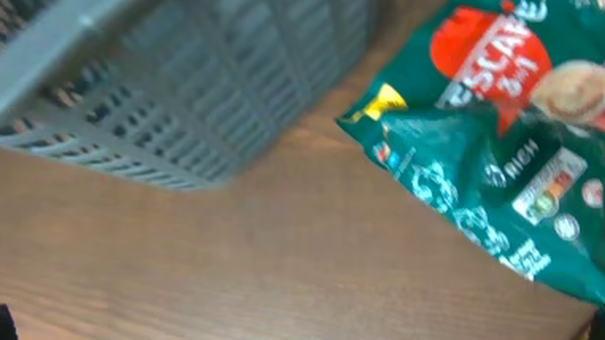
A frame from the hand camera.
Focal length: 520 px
### What's the range from the camera to the spot at pixel (104,16)?
Around 157 millimetres.

### What's the range from the camera to the spot at pixel (477,288)?
Around 371 millimetres.

### What's the range from the camera to the spot at pixel (410,115)?
Around 343 millimetres.

### What's the range from the camera to the spot at pixel (564,185)?
Around 296 millimetres.

### What's the range from the camera to the spot at pixel (173,173)?
Around 327 millimetres.

### What's the range from the camera to the spot at pixel (288,242)?
Around 406 millimetres.

### i need the depth for the spot at pixel (464,134)
Around 328 millimetres.

### Estimate the true distance between the spot at pixel (477,288) and the spot at pixel (288,242).
Around 144 millimetres.

